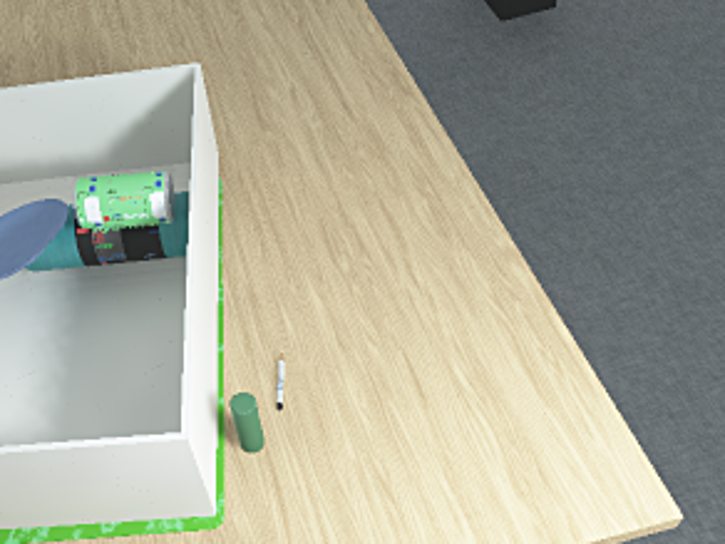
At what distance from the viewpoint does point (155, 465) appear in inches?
31.23

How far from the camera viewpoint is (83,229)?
1.073 meters

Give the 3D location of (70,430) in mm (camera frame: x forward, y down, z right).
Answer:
(957, 192, -356)

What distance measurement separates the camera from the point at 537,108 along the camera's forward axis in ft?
8.833

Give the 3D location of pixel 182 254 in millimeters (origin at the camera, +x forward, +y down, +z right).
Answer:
(1109, -25, -247)

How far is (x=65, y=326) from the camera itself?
106.5 cm

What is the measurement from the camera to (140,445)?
2.501ft

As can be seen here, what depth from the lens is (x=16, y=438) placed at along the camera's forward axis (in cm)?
95.0

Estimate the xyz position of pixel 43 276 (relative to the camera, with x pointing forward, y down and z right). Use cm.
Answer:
(112.5, 0.4, -45.4)

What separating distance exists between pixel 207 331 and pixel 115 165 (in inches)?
16.83

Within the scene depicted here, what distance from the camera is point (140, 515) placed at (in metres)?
0.873

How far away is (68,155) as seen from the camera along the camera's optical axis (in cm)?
123.2

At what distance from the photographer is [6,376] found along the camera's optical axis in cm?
101.2
